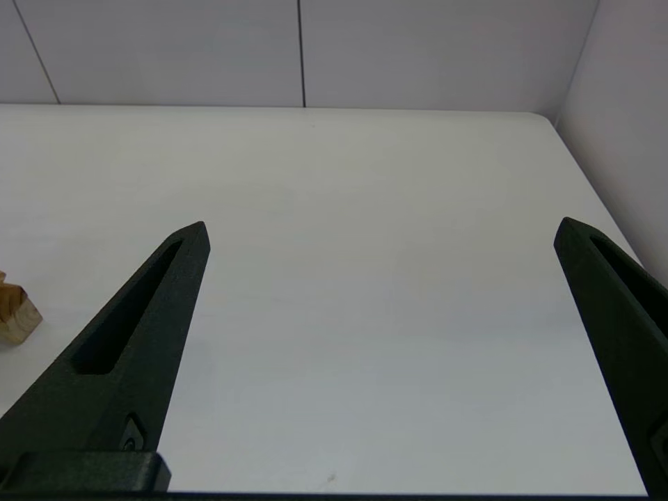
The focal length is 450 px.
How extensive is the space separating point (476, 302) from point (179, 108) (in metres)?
0.558

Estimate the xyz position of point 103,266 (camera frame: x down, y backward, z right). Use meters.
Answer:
(0.016, -0.441, -0.226)

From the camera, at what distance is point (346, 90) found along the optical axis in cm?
66.1

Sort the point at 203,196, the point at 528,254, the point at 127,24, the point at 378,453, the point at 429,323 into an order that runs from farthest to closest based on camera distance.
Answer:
the point at 127,24 → the point at 203,196 → the point at 528,254 → the point at 429,323 → the point at 378,453

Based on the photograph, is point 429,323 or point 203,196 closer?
point 429,323

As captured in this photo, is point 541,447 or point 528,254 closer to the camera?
point 541,447

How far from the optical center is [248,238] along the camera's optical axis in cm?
47.2

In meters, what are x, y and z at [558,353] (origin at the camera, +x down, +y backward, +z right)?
(0.083, -0.356, 0.180)

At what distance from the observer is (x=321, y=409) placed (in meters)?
0.324

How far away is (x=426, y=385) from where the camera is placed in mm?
337

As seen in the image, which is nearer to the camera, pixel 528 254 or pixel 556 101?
pixel 528 254

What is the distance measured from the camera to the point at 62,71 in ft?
2.174

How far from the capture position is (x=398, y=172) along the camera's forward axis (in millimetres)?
566

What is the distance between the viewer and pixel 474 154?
0.598 meters

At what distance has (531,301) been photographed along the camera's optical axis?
39.9cm

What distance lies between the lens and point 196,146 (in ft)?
2.040

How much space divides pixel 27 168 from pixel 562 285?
2.131 ft

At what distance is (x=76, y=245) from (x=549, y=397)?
1.515 ft

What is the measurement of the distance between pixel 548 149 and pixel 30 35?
2.418 ft

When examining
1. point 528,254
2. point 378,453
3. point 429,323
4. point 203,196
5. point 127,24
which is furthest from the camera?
point 127,24

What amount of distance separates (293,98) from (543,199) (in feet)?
1.242

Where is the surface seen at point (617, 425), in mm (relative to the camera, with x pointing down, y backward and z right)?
(123, -310, 200)
